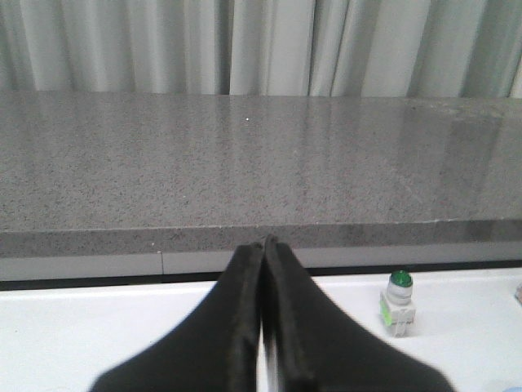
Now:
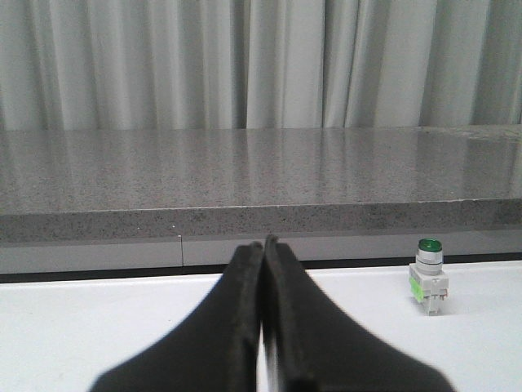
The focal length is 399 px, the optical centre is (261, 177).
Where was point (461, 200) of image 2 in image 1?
[436, 221]
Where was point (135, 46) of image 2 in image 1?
[109, 1]
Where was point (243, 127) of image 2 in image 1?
[226, 93]
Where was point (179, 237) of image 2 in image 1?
[159, 252]
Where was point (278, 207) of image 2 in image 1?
[257, 227]
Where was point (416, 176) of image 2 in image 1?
[396, 181]
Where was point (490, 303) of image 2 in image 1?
[451, 325]
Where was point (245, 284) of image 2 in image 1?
on the gripper
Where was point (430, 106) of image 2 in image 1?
[420, 74]
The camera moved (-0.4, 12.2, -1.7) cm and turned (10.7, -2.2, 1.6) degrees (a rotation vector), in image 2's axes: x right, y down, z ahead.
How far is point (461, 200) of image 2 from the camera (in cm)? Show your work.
Same point in image 1: (436, 221)
Lens distortion: small
Without the rotation = (436, 221) rotated by (-10.7, 2.2, -1.6) degrees = (464, 295)
Shift in y = 295 - 200 = 95 px
Pixels from centre = 295 - 177 = 118 px
Depth = (focal length · move down - pixels from centre · move ahead) / shift = (399 · 12.2 - 118 · (-1.7)) / 95 = (4867.8 - (-200.6)) / 95 = 5068.4 / 95 = 53.4 cm
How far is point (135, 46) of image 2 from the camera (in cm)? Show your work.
Same point in image 1: (109, 1)
Lens distortion: small
Without the rotation = (109, 1) rotated by (-10.7, 2.2, -1.6) degrees = (131, 90)
Shift in y = 90 - 46 = 44 px
Pixels from centre = 90 - 177 = -87 px
Depth = (focal length · move down - pixels from centre · move ahead) / shift = (399 · 12.2 - (-87) · (-1.7)) / 44 = (4867.8 - 147.9) / 44 = 4719.9 / 44 = 107.3 cm
